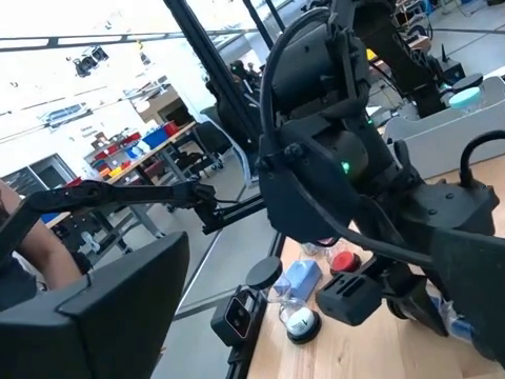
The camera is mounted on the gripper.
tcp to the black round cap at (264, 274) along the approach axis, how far 0.228 metres
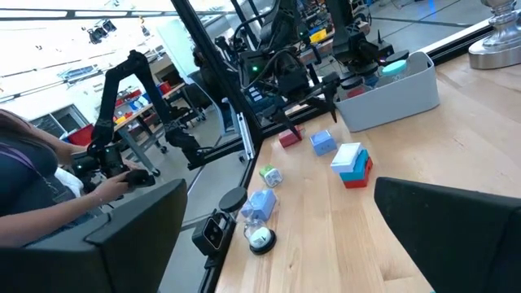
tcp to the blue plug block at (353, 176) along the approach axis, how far 0.276 metres
